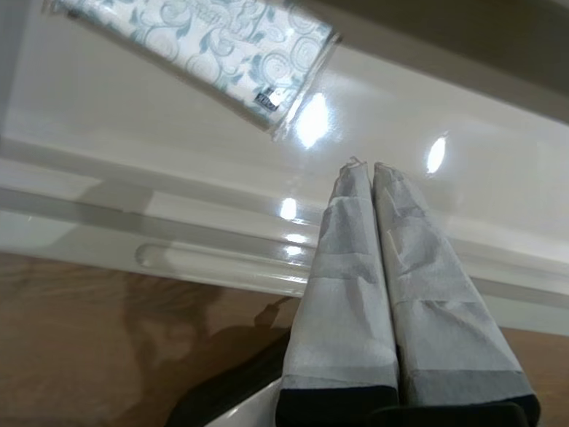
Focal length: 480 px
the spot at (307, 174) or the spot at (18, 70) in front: The spot at (18, 70).
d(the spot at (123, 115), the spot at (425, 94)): 29.3 cm.
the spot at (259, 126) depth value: 44.6 cm.
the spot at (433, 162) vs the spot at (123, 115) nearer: The spot at (123, 115).
